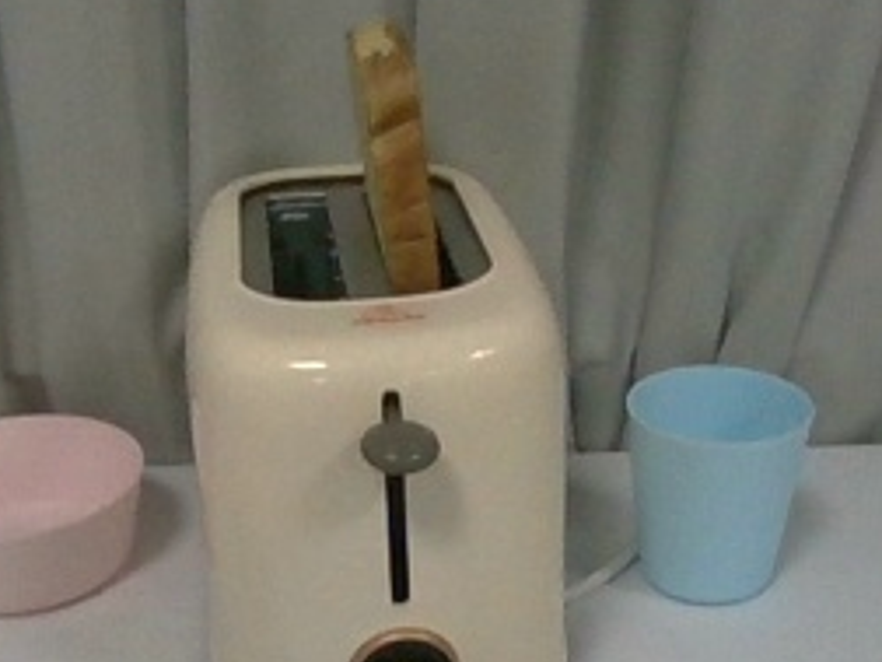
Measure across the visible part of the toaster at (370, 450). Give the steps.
Physical size ≈ 12.7 cm
Edge pixels: (194, 450), (565, 450)
Apparent size = 565 - 194 = 371 px
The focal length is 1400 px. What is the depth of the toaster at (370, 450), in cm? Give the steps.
Depth = focal length · physical size / apparent size = 1400 · 12.7 / 371 = 47.9 cm
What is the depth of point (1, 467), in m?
0.68
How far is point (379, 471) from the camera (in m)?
0.45
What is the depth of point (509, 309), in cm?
45.9
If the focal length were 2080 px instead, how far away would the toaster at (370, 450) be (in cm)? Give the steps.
Depth = focal length · physical size / apparent size = 2080 · 12.7 / 371 = 71.2 cm
